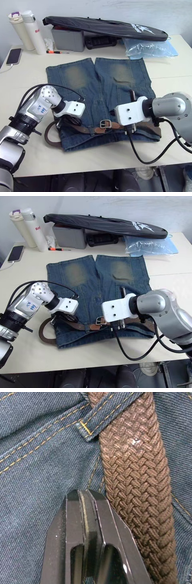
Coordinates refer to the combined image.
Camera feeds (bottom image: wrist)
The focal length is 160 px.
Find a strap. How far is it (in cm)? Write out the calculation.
Position in the image: (139, 493)
Edge pixels: (127, 408), (150, 576)
Size in pixels = √((150 − 127)² + (576 − 408)²) = 170 px
Physical size ≈ 8.4 cm
Distance = focal length × physical size ÷ size in pixels = 160 × 8.4 ÷ 170 = 7.9 cm
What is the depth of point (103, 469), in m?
0.092
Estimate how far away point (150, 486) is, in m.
0.078
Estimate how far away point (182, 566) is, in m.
0.092
